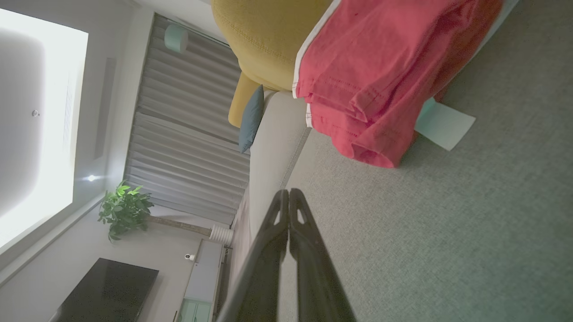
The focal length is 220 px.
Q: Along the viewing direction, how far away is the white tag at <443, 125>? Use a full sentence.
A: Along the camera's viewing axis, the white tag at <443, 125> is 0.15 m out.
Q: I want the one farther from the camera, the spot at <85, 269> or the spot at <451, 79>. Use a full sentence.
A: From the camera's viewpoint, the farther of the spot at <85, 269> and the spot at <451, 79> is the spot at <85, 269>.
Q: What's the distance to the spot at <250, 109> from the camera position? Use a full sentence.
A: From where the picture was taken, the spot at <250, 109> is about 1.80 m away.
Q: Distance of the spot at <63, 55> relative to the white tag at <443, 125>? Use a full sentence.
A: From the white tag at <443, 125> to the spot at <63, 55> it is 3.34 m.
Q: What distance separates the spot at <57, 143> from the spot at <250, 109>? Use a full sentence.
A: distance from the spot at <57, 143> to the spot at <250, 109> is roughly 2.46 m
